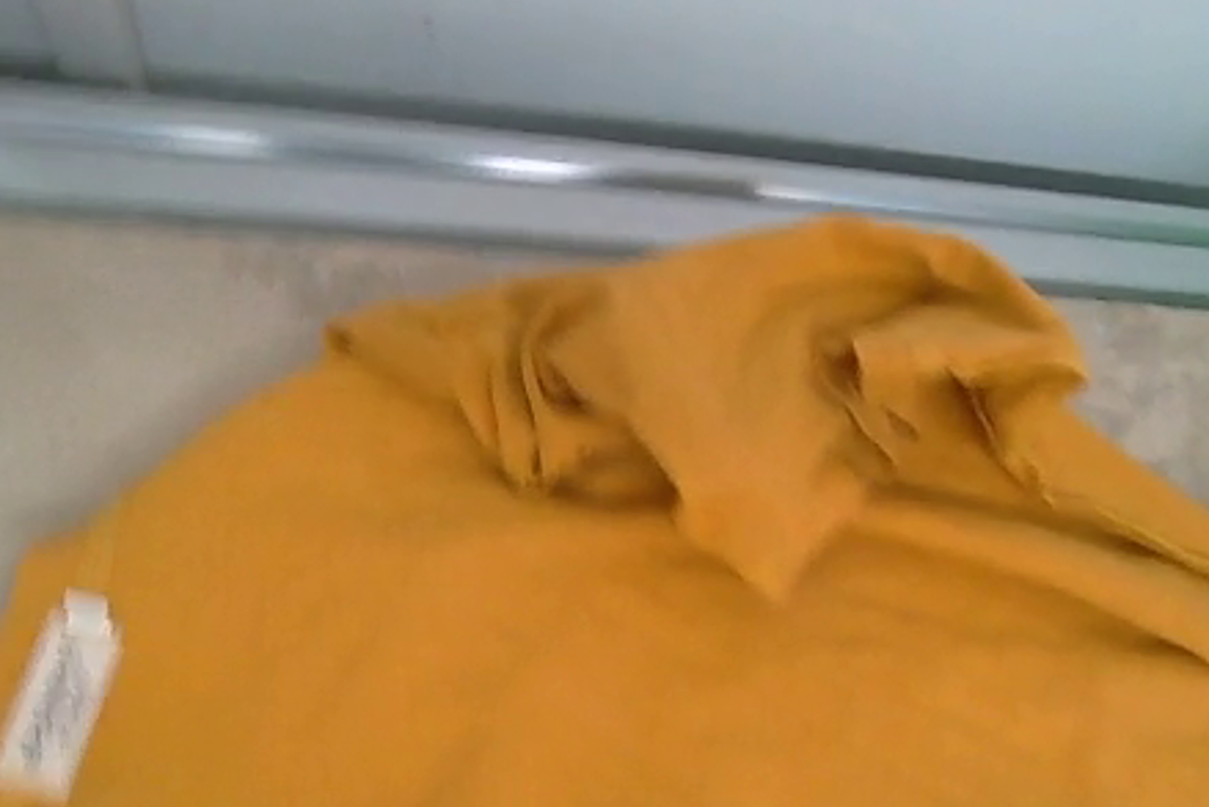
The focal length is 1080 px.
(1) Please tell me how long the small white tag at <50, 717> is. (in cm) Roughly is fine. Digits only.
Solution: 5
